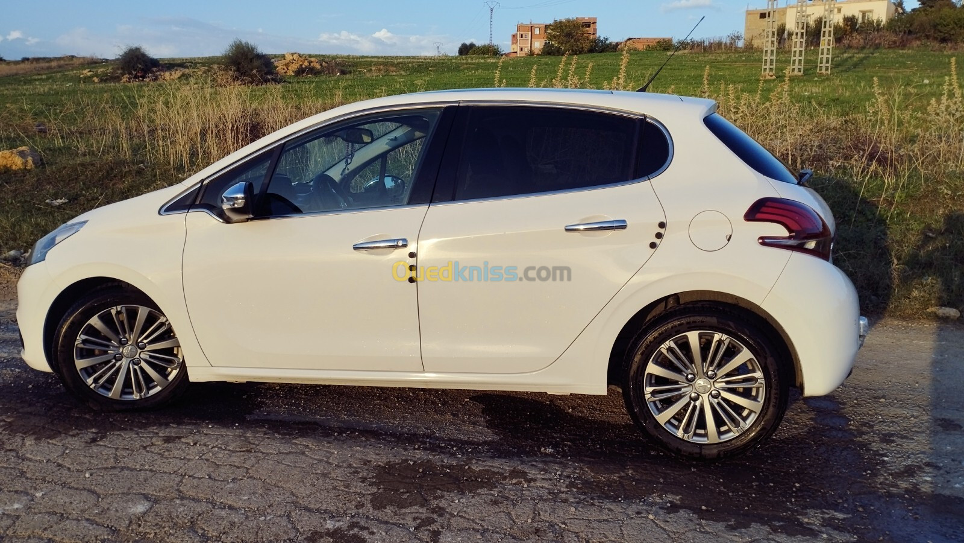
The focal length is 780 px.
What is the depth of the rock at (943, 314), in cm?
660.5
